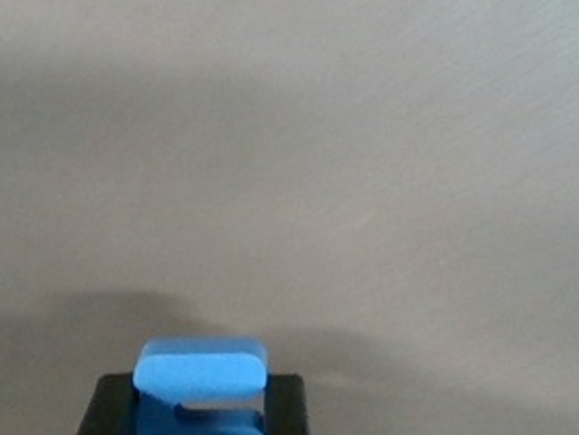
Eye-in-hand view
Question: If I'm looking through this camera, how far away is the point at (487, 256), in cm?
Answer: 20.0 cm

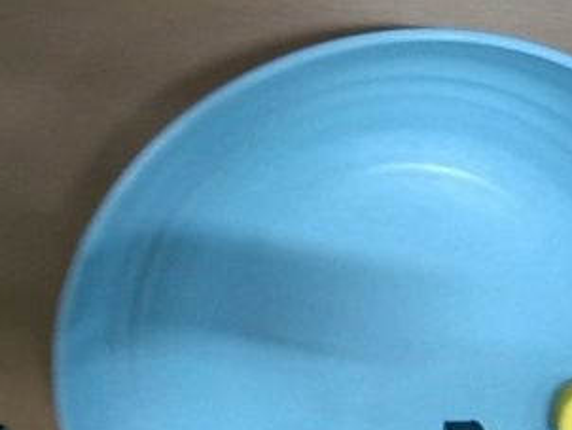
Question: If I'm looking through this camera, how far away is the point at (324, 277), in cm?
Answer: 21.8 cm

